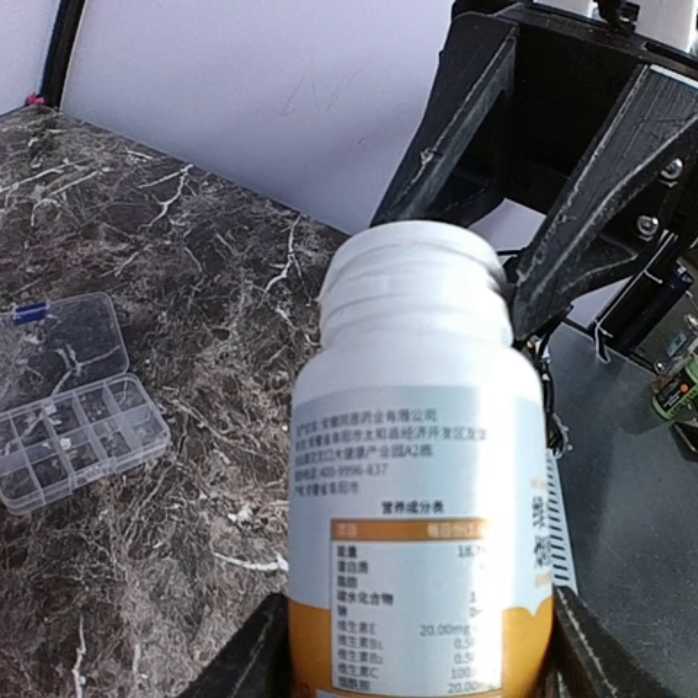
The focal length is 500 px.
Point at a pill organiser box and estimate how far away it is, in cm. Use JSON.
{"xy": [67, 420], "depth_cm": 28.8}
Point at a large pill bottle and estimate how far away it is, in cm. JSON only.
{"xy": [419, 553], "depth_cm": 6.7}
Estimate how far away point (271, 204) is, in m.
0.63
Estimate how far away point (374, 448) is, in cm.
7.3
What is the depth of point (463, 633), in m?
0.06
